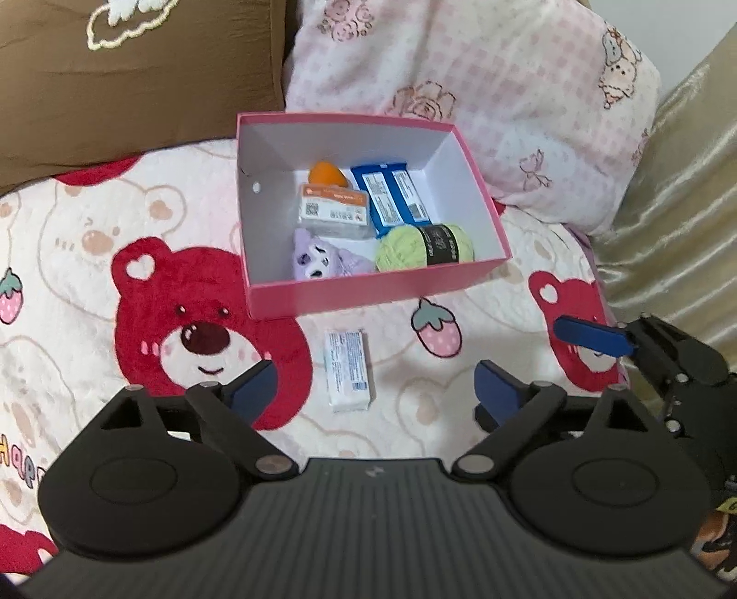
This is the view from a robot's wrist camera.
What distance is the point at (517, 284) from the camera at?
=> ~503 mm
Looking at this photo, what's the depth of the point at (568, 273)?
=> ~548 mm
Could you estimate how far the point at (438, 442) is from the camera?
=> ~372 mm
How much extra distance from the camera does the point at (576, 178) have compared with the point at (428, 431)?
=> ~131 mm
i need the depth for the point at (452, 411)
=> ~394 mm
